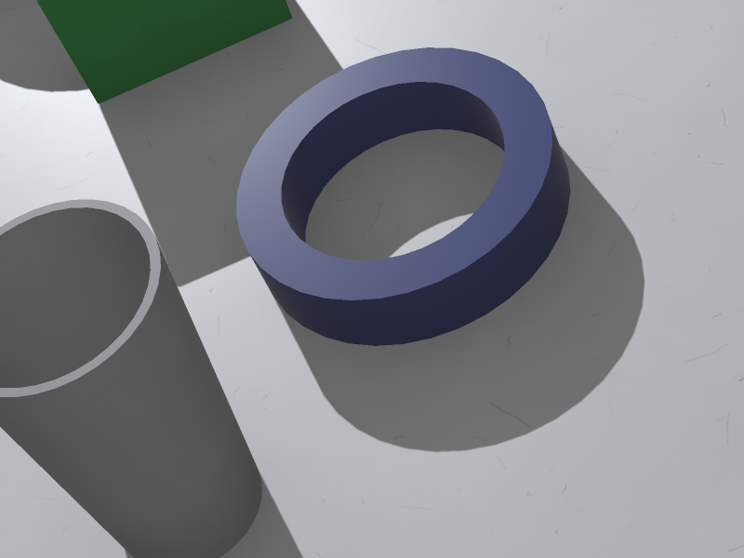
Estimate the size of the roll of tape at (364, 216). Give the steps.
True size: about 10.4 cm
Endpoints: (258, 270), (550, 124)
Size in pixels = sqrt((550 - 258)^2 + (270 - 124)^2) = 326 px
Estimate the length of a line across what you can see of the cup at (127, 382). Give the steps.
True size: about 5.9 cm
Endpoints: (9, 435), (204, 349)
Size in pixels = sqrt((204 - 9)^2 + (435 - 349)^2) = 213 px
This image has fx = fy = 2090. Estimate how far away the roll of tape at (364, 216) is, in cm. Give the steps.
Depth = focal length * true size / size in pixels = 2090 * 10.4 / 326 = 66.7 cm
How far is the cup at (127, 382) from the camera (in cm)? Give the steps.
Depth = focal length * true size / size in pixels = 2090 * 5.9 / 213 = 57.9 cm
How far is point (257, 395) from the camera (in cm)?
66.8
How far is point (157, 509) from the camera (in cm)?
60.3
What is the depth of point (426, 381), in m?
0.650
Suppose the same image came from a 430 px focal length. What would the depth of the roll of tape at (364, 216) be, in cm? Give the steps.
Depth = focal length * true size / size in pixels = 430 * 10.4 / 326 = 13.7 cm
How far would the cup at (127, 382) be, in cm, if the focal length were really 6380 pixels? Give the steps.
Depth = focal length * true size / size in pixels = 6380 * 5.9 / 213 = 176.7 cm
